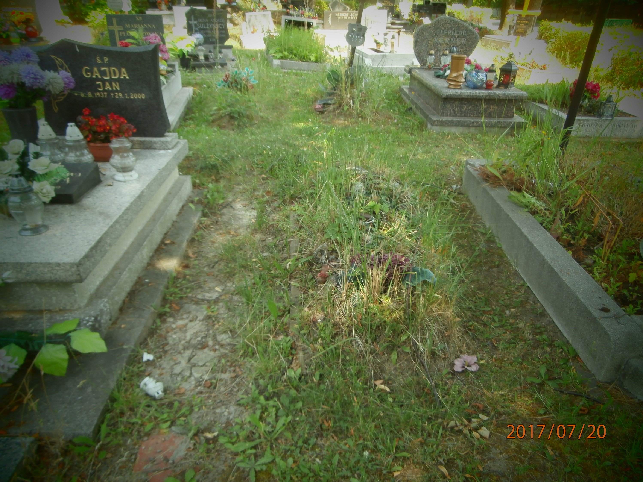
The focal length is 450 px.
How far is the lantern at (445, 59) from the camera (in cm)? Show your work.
Edges: (445, 49), (443, 66)
Physical size: about 22.9 cm
Size in pixels = sqrt((445 - 443)^2 + (66 - 49)^2) = 17 px
Depth = focal length * physical size / size in pixels = 450 * 22.9 / 17 = 606.2 cm
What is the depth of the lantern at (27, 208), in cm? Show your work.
Edges: (12, 176), (38, 234)
Physical size: about 27.0 cm
Size in pixels = sqrt((38 - 12)^2 + (234 - 176)^2) = 64 px
Depth = focal length * physical size / size in pixels = 450 * 27.0 / 64 = 189.8 cm
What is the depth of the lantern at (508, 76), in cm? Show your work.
Edges: (510, 61), (505, 88)
Physical size: about 30.3 cm
Size in pixels = sqrt((510 - 505)^2 + (88 - 61)^2) = 27 px
Depth = focal length * physical size / size in pixels = 450 * 30.3 / 27 = 505.0 cm
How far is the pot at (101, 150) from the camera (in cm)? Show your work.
Edges: (90, 151), (112, 151)
Physical size: about 12.9 cm
Size in pixels = 112 - 90 = 22 px
Depth = focal length * physical size / size in pixels = 450 * 12.9 / 22 = 263.9 cm
